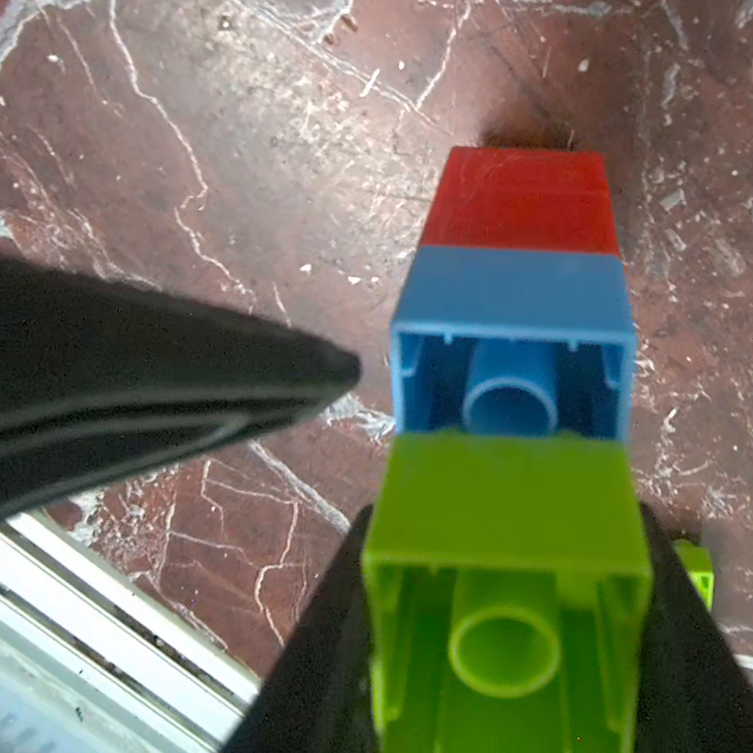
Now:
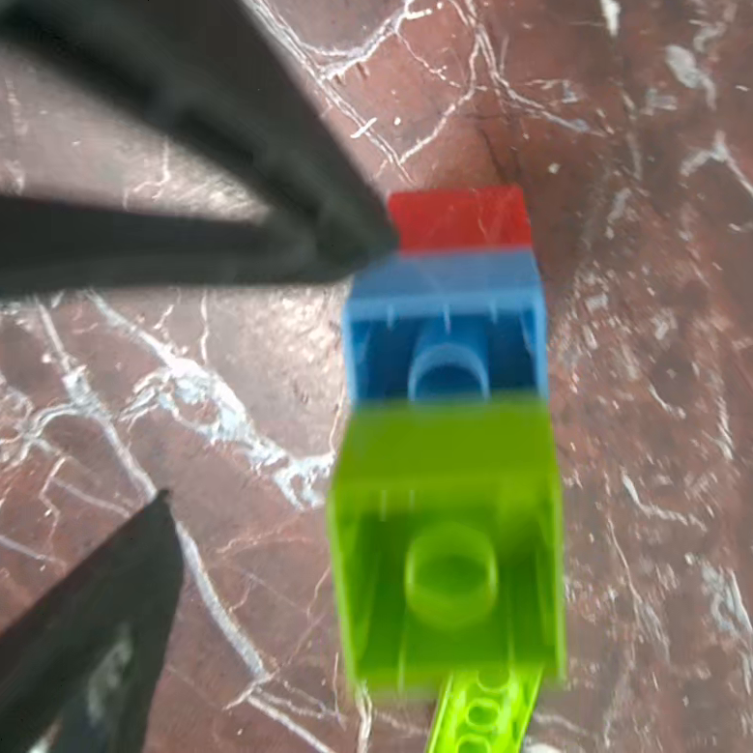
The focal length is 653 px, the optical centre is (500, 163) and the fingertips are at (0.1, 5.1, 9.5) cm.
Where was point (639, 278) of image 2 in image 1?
[717, 162]
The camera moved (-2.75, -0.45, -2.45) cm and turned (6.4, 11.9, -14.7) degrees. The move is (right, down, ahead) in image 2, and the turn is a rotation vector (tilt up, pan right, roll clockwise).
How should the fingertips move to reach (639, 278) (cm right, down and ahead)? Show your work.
Match in image 1: (717, 162)
Lens distortion: small
Without the rotation = (717, 162) rotated by (-6.4, -11.9, 14.7) degrees = (561, 270)
Parallax in x = 561 - 639 = -78 px
Pixels from centre = 561 - 500 = 61 px
Depth = (focal length × move right - pixels from centre × move ahead) / parallax = (653 × (-2.75) - 61 × (-2.45)) / (-78) = (-1795.75 - (-149.45)) / (-78) = -1646.3 / (-78) = 21.1 cm
Right of the camera ≈ 4.5 cm
Down from the camera ≈ 3.5 cm
From the fingertips = (right, down, depth) - fingertips = (4.5, 3.5, 21.1) - (0.1, 5.1, 9.5) = (4.4, -1.6, 11.6) cm
Would the fingertips close on that exact spot? no
